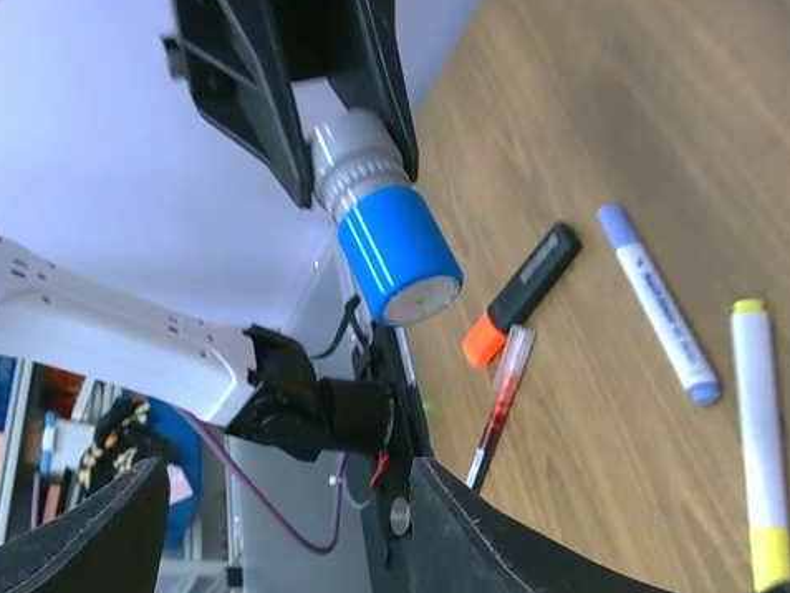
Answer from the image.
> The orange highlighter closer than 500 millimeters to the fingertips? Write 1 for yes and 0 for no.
1
